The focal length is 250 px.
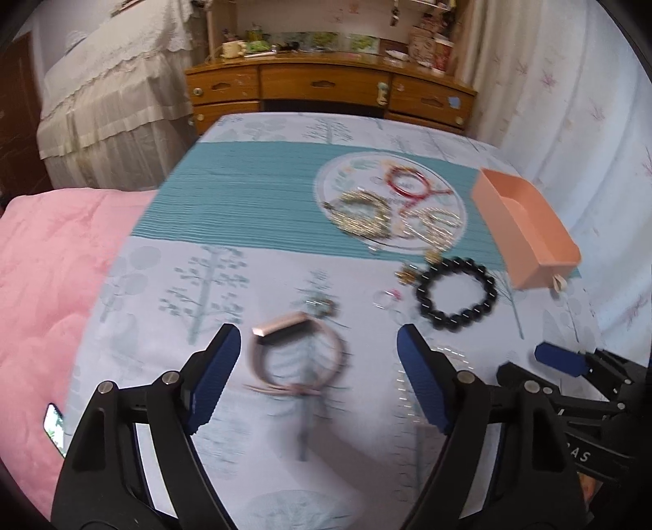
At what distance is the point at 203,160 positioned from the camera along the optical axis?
0.353 m

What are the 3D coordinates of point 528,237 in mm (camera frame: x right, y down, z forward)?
(312, -29, 276)

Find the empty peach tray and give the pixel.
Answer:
(526, 228)

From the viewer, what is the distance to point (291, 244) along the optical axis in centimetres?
25.1

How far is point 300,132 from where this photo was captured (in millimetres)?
411

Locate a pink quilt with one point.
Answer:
(49, 265)

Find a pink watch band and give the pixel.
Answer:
(296, 355)

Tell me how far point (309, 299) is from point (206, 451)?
0.514 feet

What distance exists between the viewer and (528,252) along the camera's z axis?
20.2 cm

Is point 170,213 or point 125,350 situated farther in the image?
point 170,213

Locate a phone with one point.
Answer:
[55, 428]

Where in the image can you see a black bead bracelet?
[457,294]

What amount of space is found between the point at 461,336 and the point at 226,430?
21.1 cm

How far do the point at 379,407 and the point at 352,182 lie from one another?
26.6 centimetres

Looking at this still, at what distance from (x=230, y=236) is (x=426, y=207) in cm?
23.9

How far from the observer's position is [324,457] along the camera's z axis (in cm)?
13.5

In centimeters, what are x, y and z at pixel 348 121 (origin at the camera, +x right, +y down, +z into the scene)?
(5.9, -27.3, 45.3)

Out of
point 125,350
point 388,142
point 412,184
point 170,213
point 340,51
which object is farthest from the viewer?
point 340,51

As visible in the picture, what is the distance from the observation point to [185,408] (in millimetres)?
60

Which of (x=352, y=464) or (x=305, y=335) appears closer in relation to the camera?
(x=352, y=464)

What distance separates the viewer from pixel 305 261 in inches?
9.39

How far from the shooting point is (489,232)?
0.276 meters
